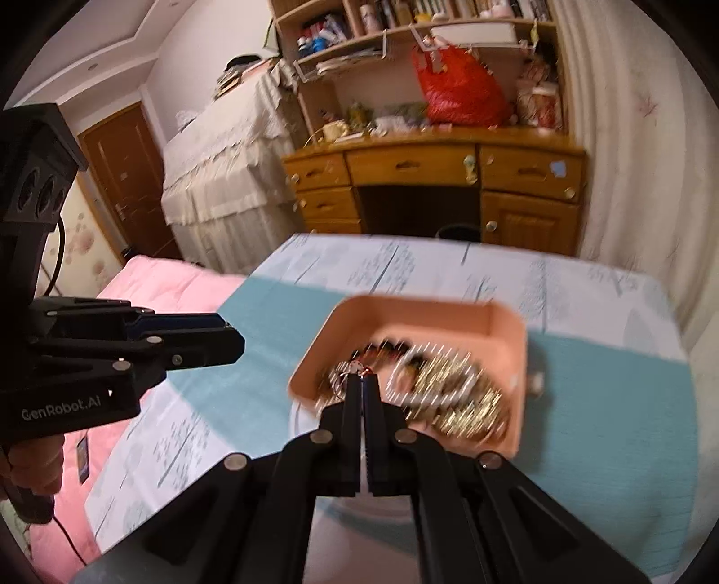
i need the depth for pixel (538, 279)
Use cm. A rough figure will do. 28 cm
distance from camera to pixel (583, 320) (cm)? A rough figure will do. 22 cm
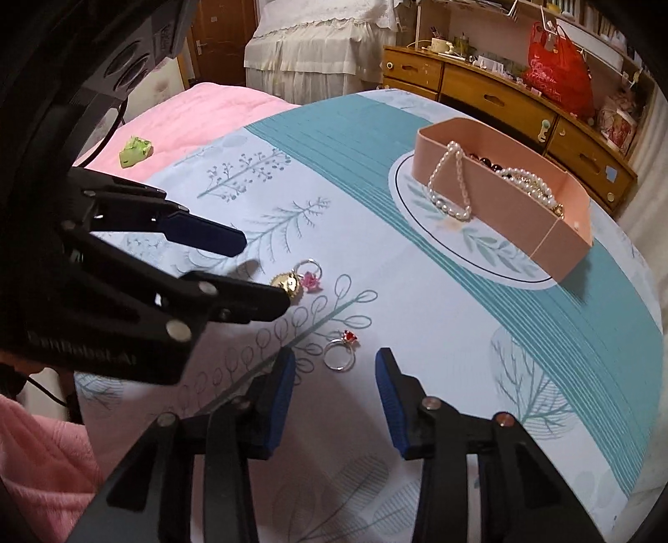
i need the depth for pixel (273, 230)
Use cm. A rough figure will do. 18 cm
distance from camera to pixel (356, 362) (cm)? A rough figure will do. 13 cm
